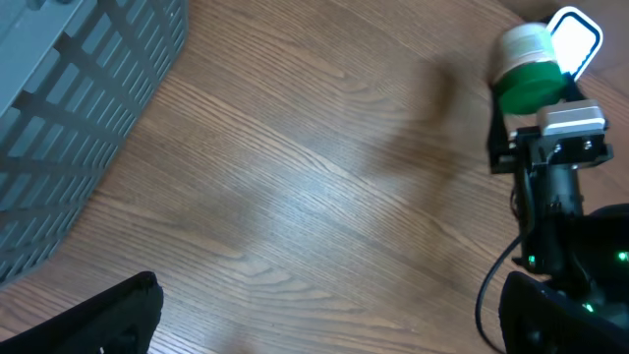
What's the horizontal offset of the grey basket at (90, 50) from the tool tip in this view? left by 13.6 cm
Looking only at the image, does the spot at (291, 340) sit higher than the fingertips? no
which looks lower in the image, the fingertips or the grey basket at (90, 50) the fingertips
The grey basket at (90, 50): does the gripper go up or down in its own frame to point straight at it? up
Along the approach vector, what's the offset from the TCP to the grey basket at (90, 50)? 13.6 cm
